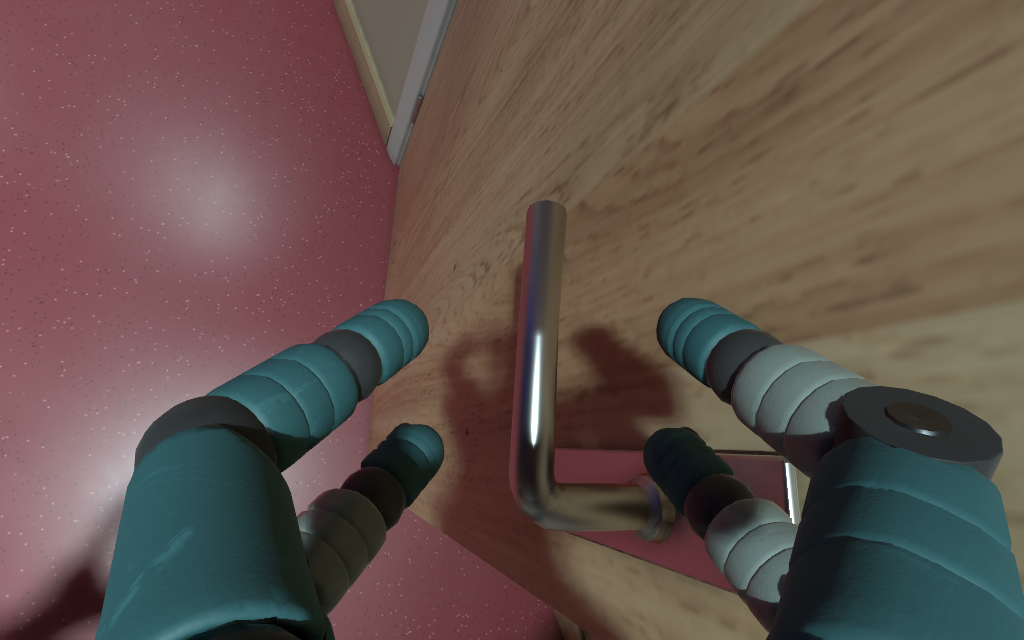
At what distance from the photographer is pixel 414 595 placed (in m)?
1.08

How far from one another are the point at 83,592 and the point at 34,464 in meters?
0.25

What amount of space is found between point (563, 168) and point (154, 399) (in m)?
1.03

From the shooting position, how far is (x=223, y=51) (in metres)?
1.18

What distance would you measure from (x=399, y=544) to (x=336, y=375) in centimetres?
113.6

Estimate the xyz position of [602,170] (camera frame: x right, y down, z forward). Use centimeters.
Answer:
(5.0, -8.3, 27.1)

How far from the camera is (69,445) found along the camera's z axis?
2.986ft

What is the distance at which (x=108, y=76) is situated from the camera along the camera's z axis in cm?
107.0

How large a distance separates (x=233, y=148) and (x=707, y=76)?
4.019 ft

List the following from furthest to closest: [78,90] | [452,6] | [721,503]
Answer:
[78,90]
[452,6]
[721,503]

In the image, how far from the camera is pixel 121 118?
1062 millimetres

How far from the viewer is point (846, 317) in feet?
0.44

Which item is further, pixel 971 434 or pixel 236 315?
pixel 236 315

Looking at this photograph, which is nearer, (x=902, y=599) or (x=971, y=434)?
(x=902, y=599)

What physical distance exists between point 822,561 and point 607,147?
25.2 centimetres

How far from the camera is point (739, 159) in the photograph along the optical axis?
178mm

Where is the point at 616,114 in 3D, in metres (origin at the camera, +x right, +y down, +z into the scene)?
(0.057, -0.112, 0.266)

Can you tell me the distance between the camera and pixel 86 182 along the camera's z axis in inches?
39.81

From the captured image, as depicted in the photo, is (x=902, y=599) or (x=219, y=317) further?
(x=219, y=317)

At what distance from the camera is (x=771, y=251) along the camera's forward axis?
159 millimetres

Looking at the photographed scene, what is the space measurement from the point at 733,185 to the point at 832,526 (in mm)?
152

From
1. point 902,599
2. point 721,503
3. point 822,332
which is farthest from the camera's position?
point 822,332

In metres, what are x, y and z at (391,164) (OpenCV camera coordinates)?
(-0.316, -0.408, 1.281)
